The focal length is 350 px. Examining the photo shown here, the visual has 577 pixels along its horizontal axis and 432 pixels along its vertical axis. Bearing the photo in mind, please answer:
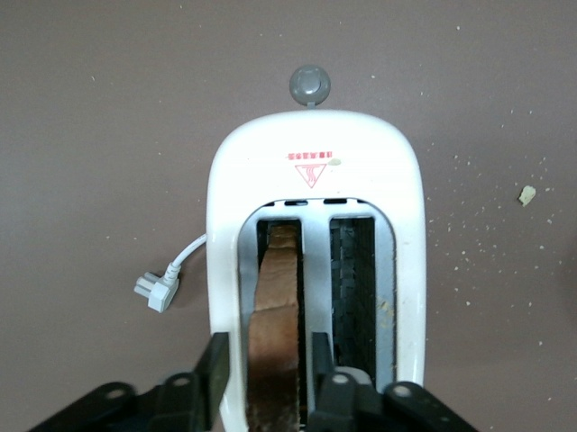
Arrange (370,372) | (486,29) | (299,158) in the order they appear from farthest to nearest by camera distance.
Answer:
(486,29)
(370,372)
(299,158)

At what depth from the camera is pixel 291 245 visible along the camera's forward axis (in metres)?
0.212

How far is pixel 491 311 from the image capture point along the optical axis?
36.3 cm

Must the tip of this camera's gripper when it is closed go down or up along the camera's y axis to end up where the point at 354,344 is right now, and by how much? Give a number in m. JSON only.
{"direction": "down", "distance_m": 0.020}

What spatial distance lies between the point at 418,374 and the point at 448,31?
315 mm

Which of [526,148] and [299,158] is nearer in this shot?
[299,158]

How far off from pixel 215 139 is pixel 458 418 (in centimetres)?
31.3

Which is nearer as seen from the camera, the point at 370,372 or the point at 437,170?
the point at 370,372

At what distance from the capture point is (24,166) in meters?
0.354

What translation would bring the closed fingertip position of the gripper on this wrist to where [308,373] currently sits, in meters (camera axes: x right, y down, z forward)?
(0.021, 0.029, 0.042)

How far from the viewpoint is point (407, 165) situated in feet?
0.637

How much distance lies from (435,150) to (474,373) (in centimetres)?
24.1

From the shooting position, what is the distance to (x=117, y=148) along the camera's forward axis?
35.2 cm

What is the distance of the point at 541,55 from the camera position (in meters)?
0.337

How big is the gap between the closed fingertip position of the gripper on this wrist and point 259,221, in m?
0.072

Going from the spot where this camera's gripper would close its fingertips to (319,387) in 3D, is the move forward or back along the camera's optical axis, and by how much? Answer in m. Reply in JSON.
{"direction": "back", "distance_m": 0.046}

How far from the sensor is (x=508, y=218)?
1.159ft

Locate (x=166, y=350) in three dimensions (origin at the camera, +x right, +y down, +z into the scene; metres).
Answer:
(-0.134, 0.140, 0.371)

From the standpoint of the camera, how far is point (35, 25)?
341 millimetres

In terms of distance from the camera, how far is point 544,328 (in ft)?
1.192

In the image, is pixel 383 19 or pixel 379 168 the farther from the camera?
pixel 383 19

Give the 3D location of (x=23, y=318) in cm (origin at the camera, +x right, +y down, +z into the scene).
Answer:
(-28.6, 10.6, 37.0)

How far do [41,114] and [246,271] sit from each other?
0.304m

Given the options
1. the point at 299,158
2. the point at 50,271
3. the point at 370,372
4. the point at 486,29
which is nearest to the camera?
the point at 299,158

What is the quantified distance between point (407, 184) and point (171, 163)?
0.808 ft

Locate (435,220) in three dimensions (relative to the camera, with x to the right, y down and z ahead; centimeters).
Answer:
(14.6, 0.1, 35.5)

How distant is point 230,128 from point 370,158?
0.197 m
